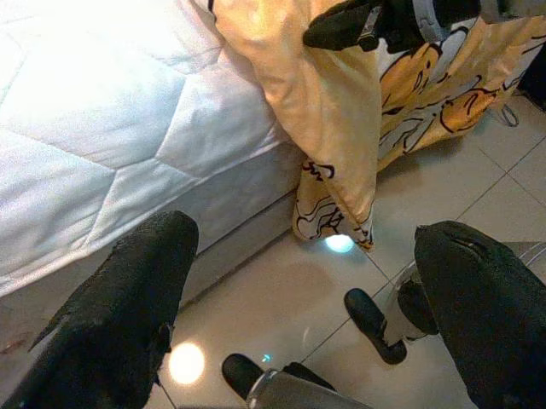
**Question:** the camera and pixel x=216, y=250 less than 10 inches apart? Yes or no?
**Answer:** No.

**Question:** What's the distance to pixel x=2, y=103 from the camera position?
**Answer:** 10.3 inches.

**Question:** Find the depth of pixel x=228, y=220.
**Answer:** 20.1 inches.

